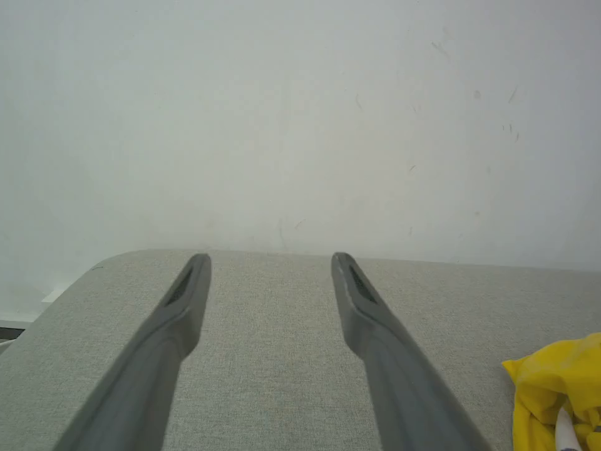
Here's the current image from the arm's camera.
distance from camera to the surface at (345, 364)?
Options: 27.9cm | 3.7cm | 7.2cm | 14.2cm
27.9cm
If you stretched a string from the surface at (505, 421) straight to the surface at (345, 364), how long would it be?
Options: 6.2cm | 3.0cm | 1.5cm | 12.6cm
12.6cm
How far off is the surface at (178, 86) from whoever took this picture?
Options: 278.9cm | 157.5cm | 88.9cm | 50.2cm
50.2cm
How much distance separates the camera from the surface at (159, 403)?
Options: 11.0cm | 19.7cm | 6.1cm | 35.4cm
6.1cm
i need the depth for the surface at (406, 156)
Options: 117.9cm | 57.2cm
57.2cm
